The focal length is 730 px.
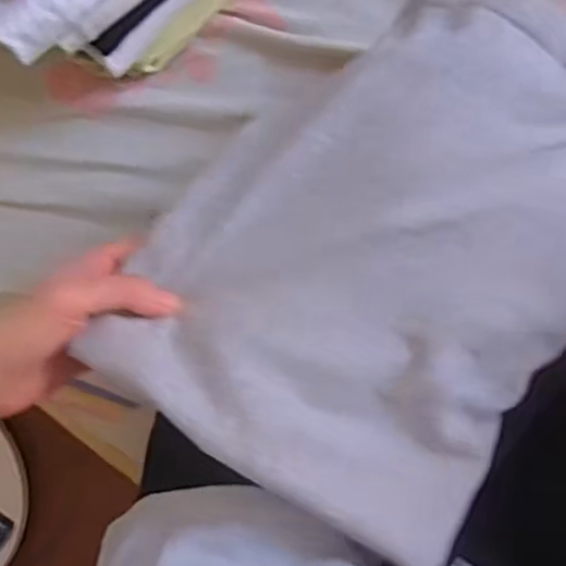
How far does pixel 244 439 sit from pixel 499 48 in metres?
0.242

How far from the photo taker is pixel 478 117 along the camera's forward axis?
37.5cm

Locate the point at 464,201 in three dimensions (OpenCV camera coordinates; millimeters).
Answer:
(92, -41, 369)

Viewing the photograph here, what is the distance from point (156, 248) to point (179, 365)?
6.8 centimetres

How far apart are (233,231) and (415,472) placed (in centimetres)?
15.7

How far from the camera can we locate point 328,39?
0.517 meters

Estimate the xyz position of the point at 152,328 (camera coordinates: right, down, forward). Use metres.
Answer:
(-0.065, 0.023, 0.374)

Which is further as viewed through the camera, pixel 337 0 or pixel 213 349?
pixel 337 0

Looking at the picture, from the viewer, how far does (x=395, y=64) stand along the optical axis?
38.6 cm

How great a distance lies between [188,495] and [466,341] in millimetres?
183

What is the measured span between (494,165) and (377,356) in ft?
0.375

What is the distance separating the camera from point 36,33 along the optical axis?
0.418 m

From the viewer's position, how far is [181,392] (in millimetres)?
354

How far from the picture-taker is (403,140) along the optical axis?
0.373 m

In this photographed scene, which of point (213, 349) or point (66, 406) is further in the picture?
point (66, 406)

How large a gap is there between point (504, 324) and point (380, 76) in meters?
0.145

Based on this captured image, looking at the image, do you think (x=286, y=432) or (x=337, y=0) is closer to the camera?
(x=286, y=432)

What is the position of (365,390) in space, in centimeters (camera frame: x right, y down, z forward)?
(4.2, 5.5, 37.0)

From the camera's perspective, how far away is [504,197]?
1.218ft

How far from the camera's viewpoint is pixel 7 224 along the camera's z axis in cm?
54.0

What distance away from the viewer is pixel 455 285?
372 mm
